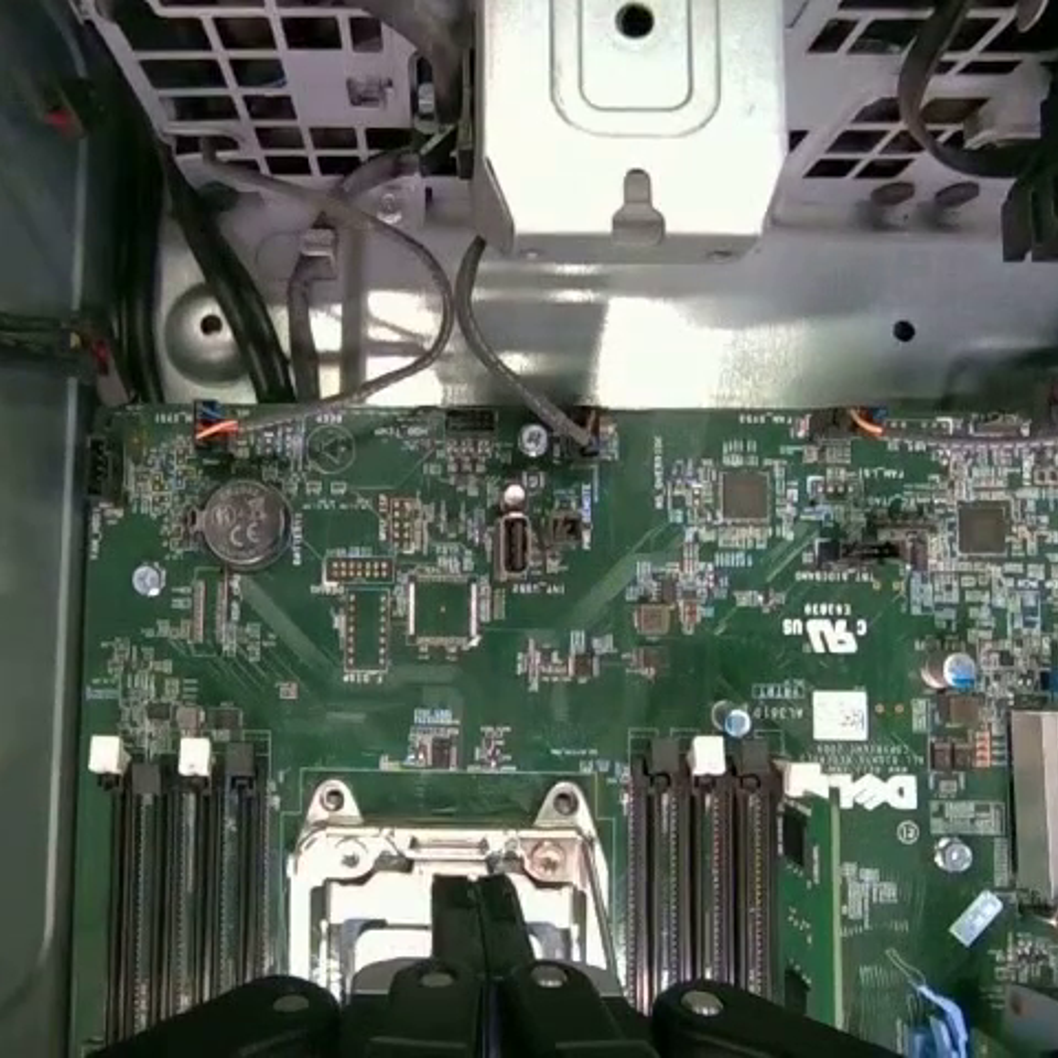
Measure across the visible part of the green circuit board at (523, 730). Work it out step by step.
True size ≈ 22.4 cm
Edge pixels: (82, 730), (1006, 730)
Size in pixels = 1006 - 82 = 924 px
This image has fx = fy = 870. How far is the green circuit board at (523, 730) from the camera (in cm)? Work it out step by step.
Depth = focal length × true size / size in pixels = 870 × 22.4 / 924 = 21.1 cm
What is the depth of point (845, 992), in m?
0.204
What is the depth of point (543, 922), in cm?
20.0
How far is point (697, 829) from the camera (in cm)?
20.3
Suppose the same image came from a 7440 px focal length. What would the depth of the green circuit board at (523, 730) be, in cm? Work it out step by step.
Depth = focal length × true size / size in pixels = 7440 × 22.4 / 924 = 180.4 cm
